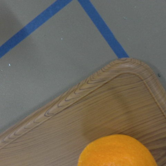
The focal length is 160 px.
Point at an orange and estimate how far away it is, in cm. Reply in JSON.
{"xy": [117, 152], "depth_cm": 12.4}
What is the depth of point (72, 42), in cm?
17.2
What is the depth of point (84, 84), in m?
0.16
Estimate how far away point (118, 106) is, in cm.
16.0
